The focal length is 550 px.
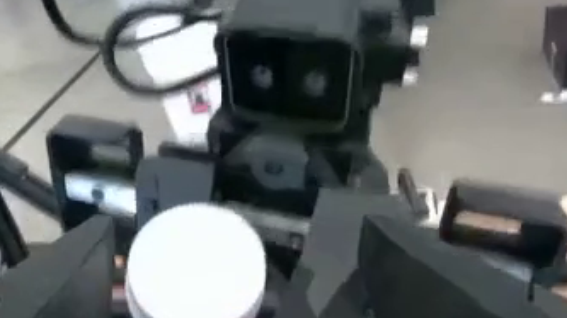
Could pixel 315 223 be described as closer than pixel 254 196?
Yes

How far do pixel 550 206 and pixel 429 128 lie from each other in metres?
2.346

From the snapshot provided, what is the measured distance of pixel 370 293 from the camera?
4.14 inches

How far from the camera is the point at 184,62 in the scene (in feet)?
7.224

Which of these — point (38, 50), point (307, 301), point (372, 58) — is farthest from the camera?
point (38, 50)

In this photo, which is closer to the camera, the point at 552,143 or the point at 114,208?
the point at 114,208

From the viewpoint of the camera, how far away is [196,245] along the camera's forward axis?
0.105 m

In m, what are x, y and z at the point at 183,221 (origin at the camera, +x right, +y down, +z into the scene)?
(-0.020, 0.012, 0.108)

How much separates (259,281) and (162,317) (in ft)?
0.062

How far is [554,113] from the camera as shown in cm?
243.3

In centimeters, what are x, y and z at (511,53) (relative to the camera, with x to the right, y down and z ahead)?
(109.8, -52.5, 293.8)

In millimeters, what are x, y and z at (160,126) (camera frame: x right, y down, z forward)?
(-646, -169, 2812)

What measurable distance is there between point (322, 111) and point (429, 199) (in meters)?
0.484

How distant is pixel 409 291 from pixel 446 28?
3470mm

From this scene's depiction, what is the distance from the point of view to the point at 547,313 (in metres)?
0.073

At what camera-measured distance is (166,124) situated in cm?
282.2

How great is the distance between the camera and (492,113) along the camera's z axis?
8.218ft

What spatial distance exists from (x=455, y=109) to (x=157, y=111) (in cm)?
148.8

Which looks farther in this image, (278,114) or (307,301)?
(278,114)

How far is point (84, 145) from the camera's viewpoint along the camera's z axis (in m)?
0.215

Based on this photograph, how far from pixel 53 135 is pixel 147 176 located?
0.155 feet

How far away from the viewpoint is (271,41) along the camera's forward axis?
185 mm

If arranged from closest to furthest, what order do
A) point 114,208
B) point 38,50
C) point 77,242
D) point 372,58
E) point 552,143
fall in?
point 77,242, point 372,58, point 114,208, point 552,143, point 38,50
